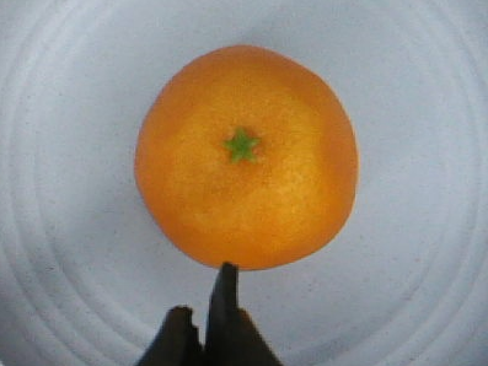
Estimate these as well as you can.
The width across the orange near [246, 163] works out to 70 mm.
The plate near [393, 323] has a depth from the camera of 235 mm.
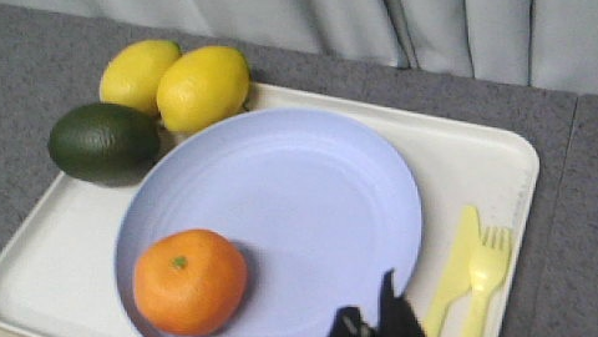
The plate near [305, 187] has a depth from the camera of 490 mm.
